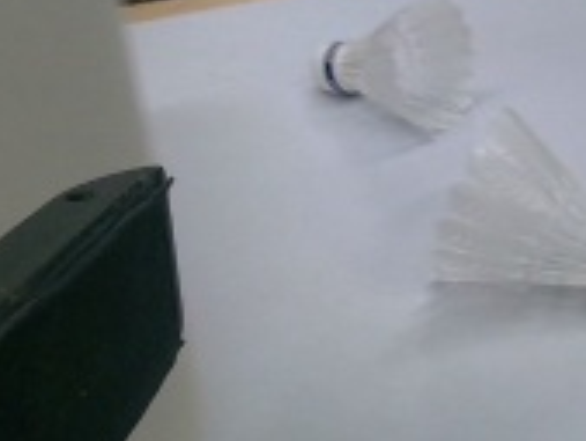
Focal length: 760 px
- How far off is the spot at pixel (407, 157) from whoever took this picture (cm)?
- 33.5 centimeters
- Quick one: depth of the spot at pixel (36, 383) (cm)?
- 7.0 centimeters
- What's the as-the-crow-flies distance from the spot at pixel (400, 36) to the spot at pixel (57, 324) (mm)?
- 286 millimeters
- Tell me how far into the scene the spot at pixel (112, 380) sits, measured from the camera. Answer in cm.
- 8.3 centimeters
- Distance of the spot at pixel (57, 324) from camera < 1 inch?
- No
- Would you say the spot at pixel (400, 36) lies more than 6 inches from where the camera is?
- Yes
